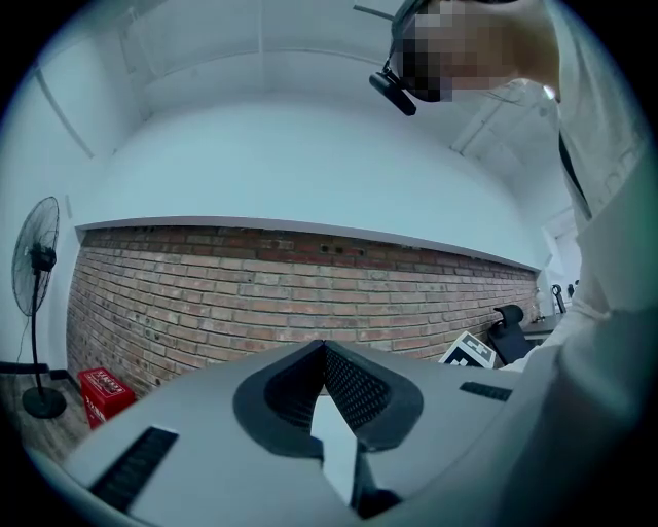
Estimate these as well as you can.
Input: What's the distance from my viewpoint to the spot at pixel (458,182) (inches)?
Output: ~43.5 inches
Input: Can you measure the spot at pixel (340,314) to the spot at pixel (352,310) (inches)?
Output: ~2.4 inches
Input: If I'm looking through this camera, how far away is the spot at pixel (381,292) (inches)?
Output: ~31.0 inches
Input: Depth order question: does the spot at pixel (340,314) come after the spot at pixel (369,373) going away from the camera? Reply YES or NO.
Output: YES
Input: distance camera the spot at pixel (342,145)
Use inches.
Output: ~36.1 inches
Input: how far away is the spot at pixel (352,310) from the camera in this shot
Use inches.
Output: ~28.8 inches
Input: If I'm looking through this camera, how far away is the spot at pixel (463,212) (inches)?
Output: ~37.9 inches
